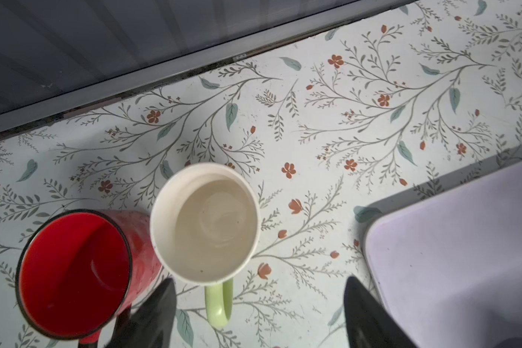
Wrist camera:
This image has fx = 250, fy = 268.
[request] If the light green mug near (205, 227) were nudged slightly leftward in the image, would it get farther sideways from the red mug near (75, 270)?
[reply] no
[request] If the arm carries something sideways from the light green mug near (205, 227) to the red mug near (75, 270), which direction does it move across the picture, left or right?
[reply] left
